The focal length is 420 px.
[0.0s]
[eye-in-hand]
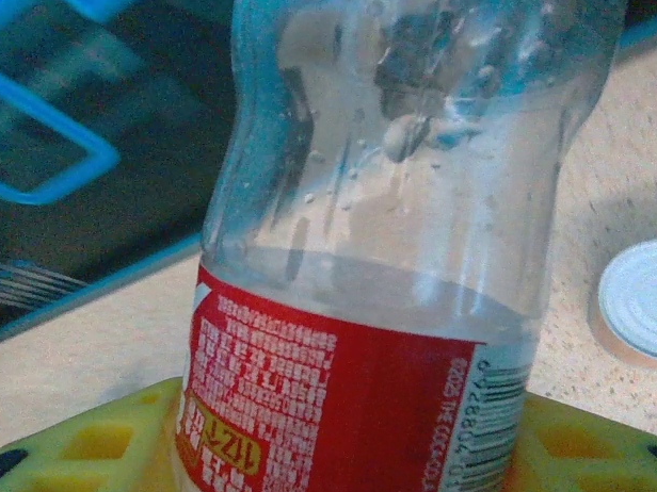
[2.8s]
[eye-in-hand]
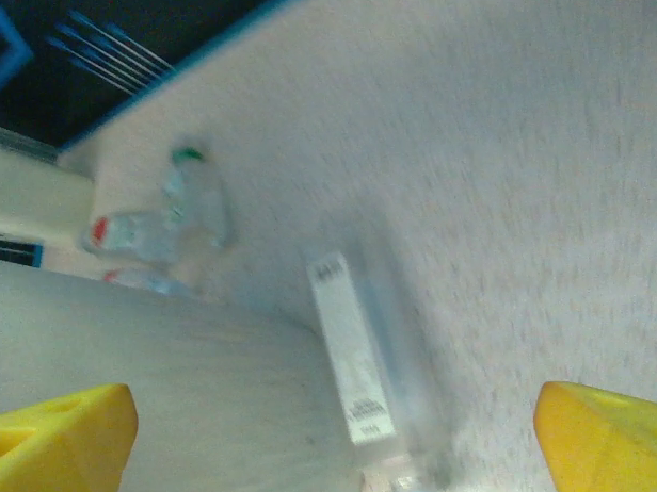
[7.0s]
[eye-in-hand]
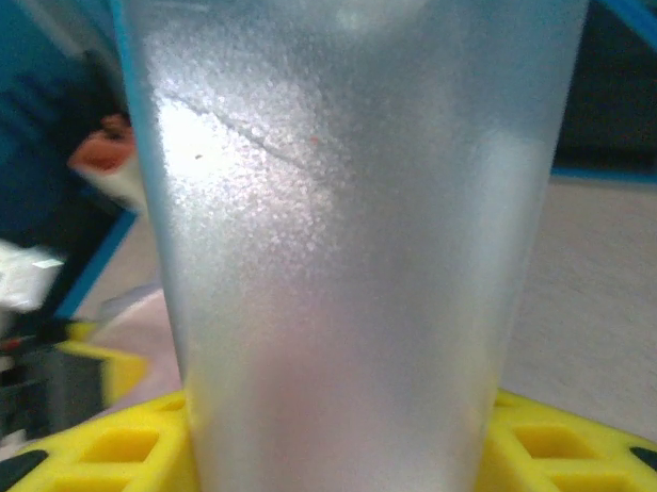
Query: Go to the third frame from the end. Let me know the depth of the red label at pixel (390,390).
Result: 5.2 centimetres
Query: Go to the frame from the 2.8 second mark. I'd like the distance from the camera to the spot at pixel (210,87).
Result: 56.2 centimetres
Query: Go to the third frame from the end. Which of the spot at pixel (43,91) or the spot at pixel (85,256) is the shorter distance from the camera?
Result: the spot at pixel (43,91)
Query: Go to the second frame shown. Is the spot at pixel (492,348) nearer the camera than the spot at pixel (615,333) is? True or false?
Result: false
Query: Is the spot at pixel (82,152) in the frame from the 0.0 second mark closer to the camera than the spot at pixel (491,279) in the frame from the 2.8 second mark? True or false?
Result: false
